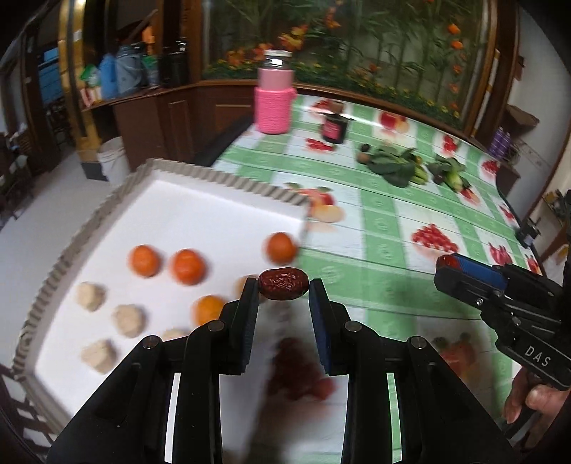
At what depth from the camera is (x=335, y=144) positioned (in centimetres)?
44.4

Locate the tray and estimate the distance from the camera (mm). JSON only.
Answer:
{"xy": [214, 177], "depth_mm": 257}

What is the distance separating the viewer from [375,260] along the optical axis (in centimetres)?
24.2

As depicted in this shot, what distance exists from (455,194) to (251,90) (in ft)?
3.814

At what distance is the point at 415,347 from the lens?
2.45 inches

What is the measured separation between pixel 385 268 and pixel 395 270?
1.3 cm

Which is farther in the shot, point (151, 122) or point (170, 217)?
point (151, 122)

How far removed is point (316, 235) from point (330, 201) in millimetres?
72

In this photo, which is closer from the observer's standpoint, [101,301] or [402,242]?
[101,301]

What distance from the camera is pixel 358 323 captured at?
8.0 centimetres

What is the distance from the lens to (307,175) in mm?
345

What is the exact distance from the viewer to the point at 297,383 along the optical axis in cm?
14.8

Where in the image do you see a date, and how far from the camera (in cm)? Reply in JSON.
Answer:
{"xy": [283, 284], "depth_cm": 11.8}

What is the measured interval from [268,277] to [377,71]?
4.616 feet

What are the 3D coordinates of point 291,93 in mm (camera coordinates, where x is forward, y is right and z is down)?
(385, 17, -285)

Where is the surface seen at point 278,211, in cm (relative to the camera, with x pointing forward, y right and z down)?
(26.7, -0.5, -2.6)

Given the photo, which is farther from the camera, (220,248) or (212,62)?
(212,62)

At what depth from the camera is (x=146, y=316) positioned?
0.525ft

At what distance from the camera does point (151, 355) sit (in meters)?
0.058
